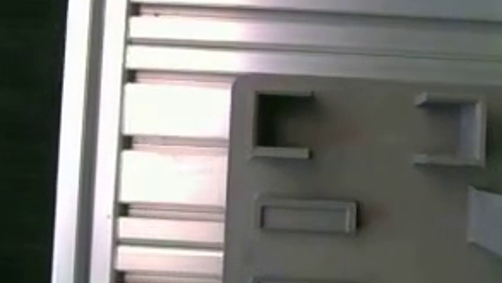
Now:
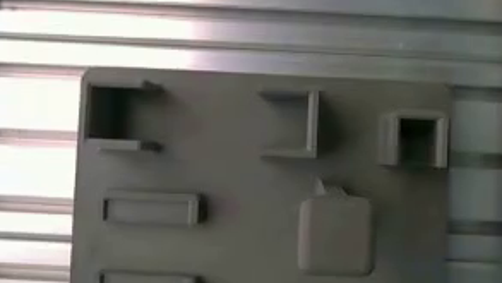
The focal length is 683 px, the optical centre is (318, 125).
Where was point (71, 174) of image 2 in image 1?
[221, 181]
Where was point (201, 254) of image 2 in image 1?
[357, 262]
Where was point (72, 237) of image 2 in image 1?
[224, 245]
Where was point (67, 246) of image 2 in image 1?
[219, 253]
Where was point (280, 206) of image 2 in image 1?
[433, 213]
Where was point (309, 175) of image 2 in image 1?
[461, 183]
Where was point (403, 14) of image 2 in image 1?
out of view
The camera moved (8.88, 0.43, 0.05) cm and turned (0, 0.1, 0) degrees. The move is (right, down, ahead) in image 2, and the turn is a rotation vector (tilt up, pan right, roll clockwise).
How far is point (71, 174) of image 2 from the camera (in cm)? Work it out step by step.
Match in image 1: (221, 181)
Lens distortion: small
With the camera's turn undone = (221, 181) rotated by (0, -0.1, 0) degrees = (220, 181)
Parallax in x = 220 − 71 = 149 px
Pixels from centre = 220 − 318 = -98 px
Depth = (focal length × move right − pixels from centre × move ahead) ÷ parallax = (683 × 8.88 − (-98) × 0.05) ÷ 149 = (6065.04 − (-4.9)) ÷ 149 = 6069.94 ÷ 149 = 40.7 cm
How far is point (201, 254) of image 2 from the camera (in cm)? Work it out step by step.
Match in image 1: (357, 262)
Lens distortion: small
With the camera's turn undone = (357, 262) rotated by (0, -0.1, 0) degrees = (356, 262)
Parallax in x = 356 − 201 = 155 px
Pixels from centre = 356 − 318 = 38 px
Depth = (focal length × move right − pixels from centre × move ahead) ÷ parallax = (683 × 8.88 − 38 × 0.05) ÷ 155 = (6065.04 − 1.9) ÷ 155 = 6063.14 ÷ 155 = 39.1 cm
